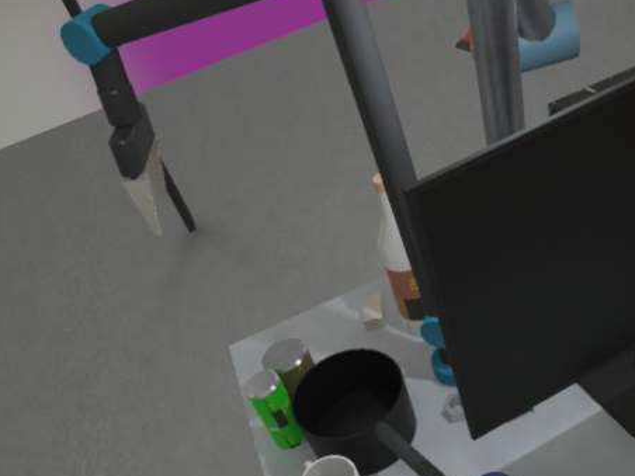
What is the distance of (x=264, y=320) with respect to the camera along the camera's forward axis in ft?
8.194

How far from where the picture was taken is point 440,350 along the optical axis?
983 mm

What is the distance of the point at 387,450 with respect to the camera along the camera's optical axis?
2.959 ft

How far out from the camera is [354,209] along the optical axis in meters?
2.927

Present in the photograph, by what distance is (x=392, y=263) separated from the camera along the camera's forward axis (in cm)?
102.8

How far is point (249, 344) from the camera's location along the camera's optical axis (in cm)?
124.4

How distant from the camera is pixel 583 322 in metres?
0.772

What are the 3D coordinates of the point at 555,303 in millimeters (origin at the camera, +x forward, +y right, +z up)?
(739, 276, -76)

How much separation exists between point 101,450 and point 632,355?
72.23 inches

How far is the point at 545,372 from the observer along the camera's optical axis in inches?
31.14

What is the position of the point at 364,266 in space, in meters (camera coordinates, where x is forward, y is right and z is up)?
(2.575, 0.185, -0.110)

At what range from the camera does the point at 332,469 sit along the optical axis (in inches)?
33.61

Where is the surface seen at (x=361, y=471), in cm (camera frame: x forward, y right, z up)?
(91.4, 6.2, -33.3)
